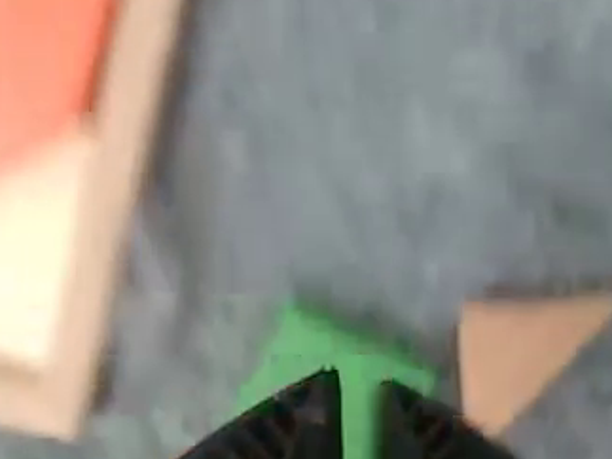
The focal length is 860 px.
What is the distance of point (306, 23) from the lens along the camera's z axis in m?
0.170

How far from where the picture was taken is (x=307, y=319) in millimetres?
173

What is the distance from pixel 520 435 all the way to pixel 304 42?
0.094 metres

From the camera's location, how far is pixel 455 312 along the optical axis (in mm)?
178

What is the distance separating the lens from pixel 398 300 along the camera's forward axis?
0.178 m

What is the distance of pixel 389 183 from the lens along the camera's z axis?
174mm

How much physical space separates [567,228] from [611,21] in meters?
0.042

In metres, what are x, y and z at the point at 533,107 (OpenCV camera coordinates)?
(0.045, -0.025, 0.170)

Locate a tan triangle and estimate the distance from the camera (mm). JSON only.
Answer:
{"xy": [525, 349], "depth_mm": 171}

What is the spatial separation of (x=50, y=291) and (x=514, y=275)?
0.095 metres

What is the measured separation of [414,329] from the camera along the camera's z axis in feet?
0.588

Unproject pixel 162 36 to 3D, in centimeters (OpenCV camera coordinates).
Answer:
(-2.6, -3.6, 16.4)

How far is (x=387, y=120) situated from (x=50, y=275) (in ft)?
0.245

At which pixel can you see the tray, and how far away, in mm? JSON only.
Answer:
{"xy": [112, 160], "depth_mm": 168}

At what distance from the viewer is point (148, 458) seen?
0.188m

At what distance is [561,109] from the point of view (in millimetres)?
169
